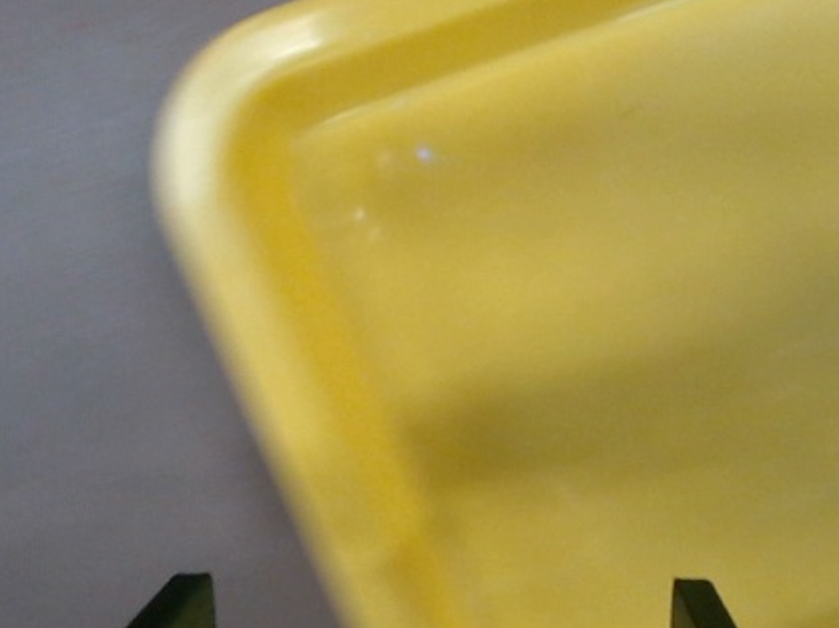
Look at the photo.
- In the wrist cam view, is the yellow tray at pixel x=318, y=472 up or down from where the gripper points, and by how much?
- 1.6 cm up
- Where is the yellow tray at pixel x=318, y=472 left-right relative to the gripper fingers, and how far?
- 3.5 cm to the left
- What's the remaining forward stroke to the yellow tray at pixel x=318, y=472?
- 3.4 cm
